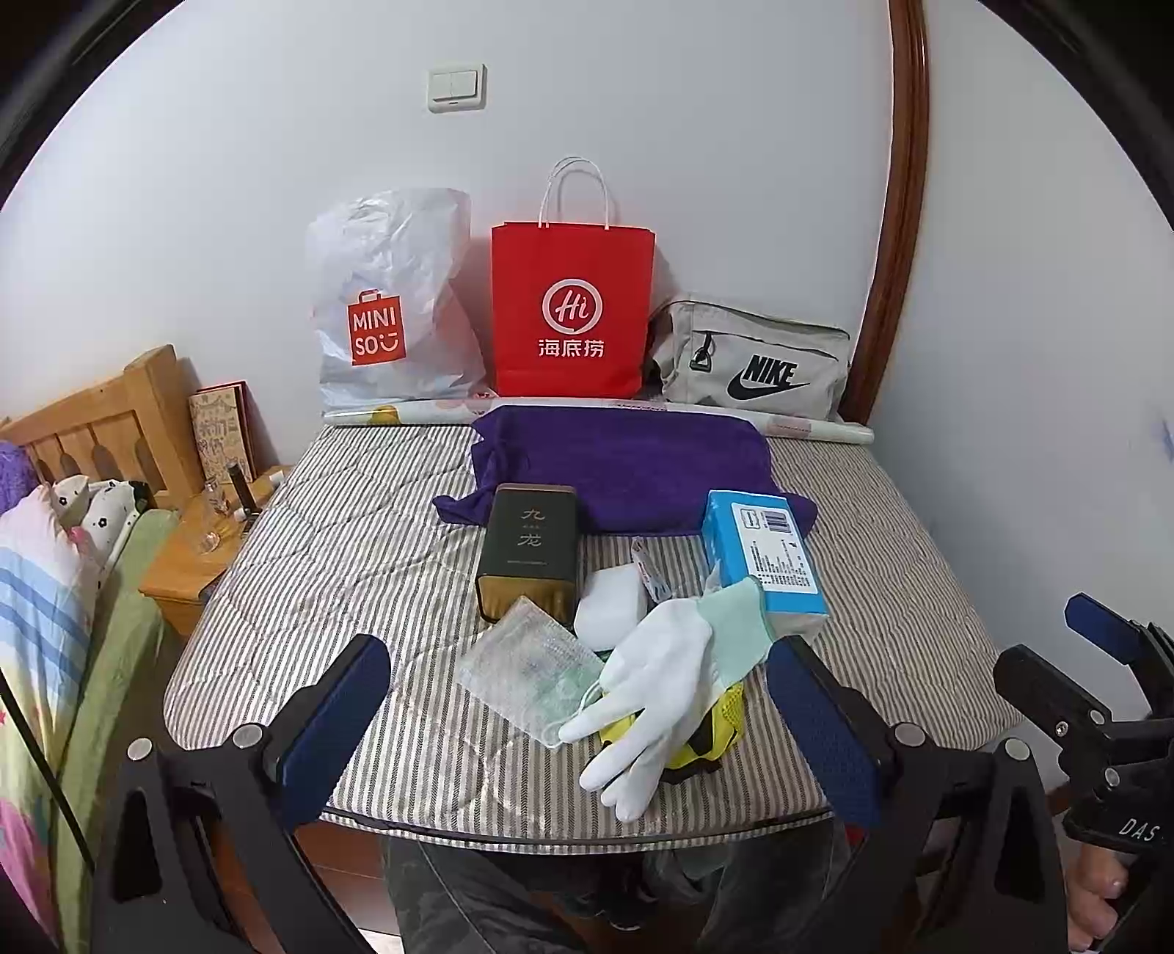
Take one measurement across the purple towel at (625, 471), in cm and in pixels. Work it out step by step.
Real size ≈ 35.8 cm
Edge pixels: (473, 467), (770, 476)
Size in pixels = √((770 - 473)² + (476 - 467)²) = 297 px
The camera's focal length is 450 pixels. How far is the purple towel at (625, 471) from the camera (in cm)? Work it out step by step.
Distance = focal length × real size / size in pixels = 450 × 35.8 / 297 = 54.2 cm
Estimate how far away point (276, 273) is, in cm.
59.1
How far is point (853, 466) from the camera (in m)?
0.626
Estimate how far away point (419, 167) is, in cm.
52.7
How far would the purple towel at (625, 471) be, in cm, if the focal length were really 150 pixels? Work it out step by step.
Distance = focal length × real size / size in pixels = 150 × 35.8 / 297 = 18.1 cm
